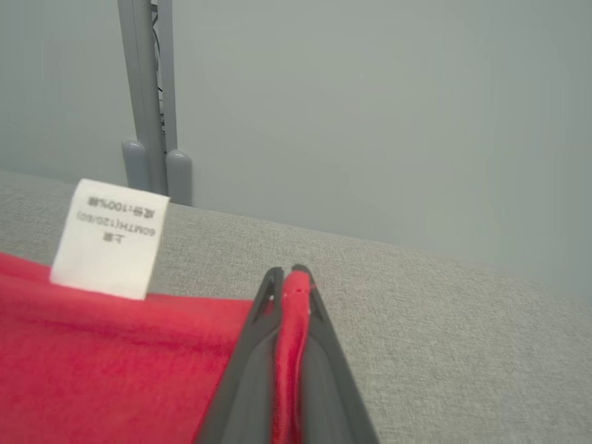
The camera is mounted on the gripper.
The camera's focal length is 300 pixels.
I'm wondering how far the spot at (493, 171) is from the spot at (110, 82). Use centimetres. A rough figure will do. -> 57 cm.
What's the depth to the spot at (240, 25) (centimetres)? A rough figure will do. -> 38 cm.
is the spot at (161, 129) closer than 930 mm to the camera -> Yep.
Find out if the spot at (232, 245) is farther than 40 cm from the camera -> Nope.
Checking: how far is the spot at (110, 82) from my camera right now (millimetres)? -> 425 mm.
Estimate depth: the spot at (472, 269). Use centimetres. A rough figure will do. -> 24 cm.
